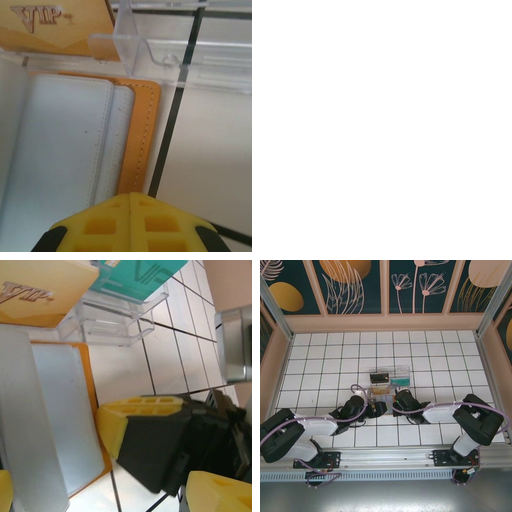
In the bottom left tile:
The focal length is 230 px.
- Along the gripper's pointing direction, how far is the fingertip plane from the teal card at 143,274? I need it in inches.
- 5 in
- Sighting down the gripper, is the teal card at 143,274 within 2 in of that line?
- no
